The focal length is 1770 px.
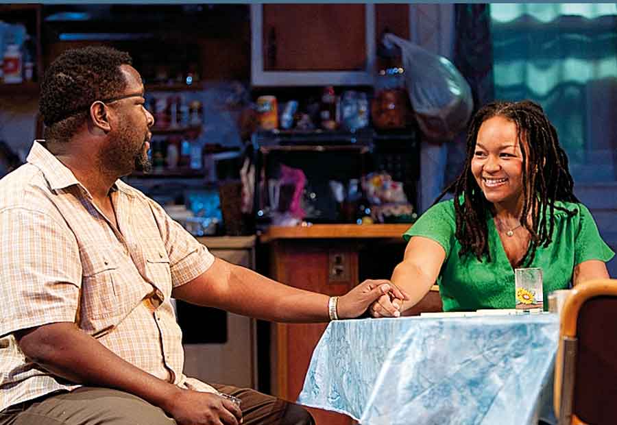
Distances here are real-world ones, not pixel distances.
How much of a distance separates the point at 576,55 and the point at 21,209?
669cm

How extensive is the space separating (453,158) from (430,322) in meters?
7.07

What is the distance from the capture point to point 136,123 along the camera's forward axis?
13.6 ft

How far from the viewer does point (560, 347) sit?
263 cm

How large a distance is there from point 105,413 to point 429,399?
2.72 ft

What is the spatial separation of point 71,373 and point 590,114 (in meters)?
6.74

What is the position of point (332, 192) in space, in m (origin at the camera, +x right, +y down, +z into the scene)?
(0.13, -0.11, 9.66)

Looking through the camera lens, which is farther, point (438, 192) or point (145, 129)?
point (438, 192)

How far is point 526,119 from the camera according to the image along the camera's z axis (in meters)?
4.85

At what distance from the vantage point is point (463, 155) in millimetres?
9794

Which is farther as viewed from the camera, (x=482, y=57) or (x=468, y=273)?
(x=482, y=57)

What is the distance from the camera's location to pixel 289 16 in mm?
9743

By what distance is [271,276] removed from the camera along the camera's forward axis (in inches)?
335

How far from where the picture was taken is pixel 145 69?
10.2 meters

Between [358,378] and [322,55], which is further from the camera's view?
[322,55]

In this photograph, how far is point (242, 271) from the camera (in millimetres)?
4613

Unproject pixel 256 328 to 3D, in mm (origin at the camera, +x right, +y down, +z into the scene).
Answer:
(-256, 567, 8652)

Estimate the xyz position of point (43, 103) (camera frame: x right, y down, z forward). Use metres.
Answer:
(-0.61, -0.25, 4.06)

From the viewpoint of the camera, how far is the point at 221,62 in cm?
1033

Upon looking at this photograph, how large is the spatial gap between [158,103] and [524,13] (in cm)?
214

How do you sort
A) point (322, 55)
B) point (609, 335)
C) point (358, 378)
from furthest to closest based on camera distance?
point (322, 55) > point (358, 378) > point (609, 335)

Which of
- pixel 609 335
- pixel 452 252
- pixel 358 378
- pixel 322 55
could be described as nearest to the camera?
pixel 609 335

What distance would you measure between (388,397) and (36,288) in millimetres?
962
